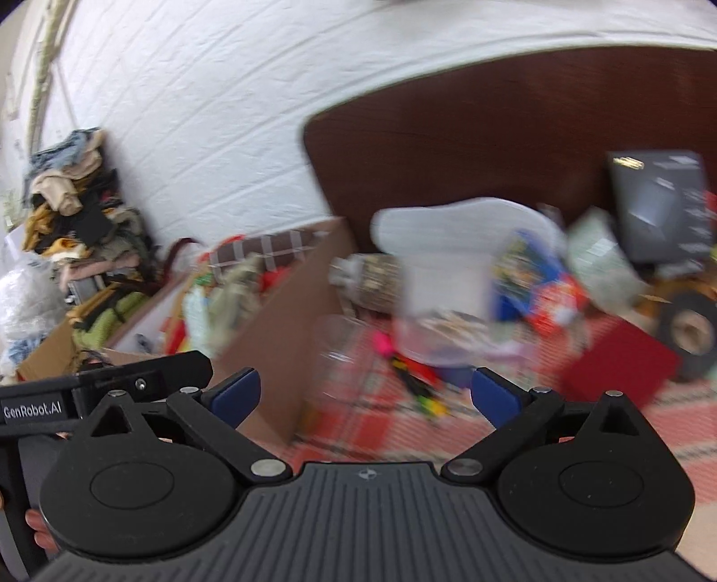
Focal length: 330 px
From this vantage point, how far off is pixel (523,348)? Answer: About 26.9 centimeters
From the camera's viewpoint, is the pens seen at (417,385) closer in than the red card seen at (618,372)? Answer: No
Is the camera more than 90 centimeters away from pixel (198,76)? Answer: No
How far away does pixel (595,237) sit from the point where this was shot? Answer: About 23.1 centimeters
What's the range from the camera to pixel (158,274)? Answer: About 60.5 centimeters
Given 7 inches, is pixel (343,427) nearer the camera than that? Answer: No
